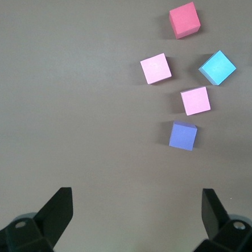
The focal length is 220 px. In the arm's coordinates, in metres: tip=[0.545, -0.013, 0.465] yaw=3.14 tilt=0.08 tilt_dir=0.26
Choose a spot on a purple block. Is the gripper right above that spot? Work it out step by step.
Purple block: pixel (183, 135)
Where the gripper would land: (160, 121)
Error right in the image ≈ 0.061 m
Error up in the image ≈ -0.029 m
Image right, in the arm's axes = (cos(yaw), sin(yaw)) = (cos(3.14), sin(3.14)) = (-1.000, 0.002)
Image up, in the arm's axes = (-sin(yaw), cos(yaw)) = (-0.002, -1.000)
Move = error right × image right + error up × image up = 0.061 × (-1.000, 0.002) + (-0.029) × (-0.002, -1.000) = (-0.061, 0.029) m
Target = tip + move = (0.545, -0.013) + (-0.061, 0.029) = (0.484, 0.016) m
Length of the move = √((-0.061)² + 0.029²) = 0.068 m
Lined up (within 0.02 m)? 0.068 ≥ 0.02, so no
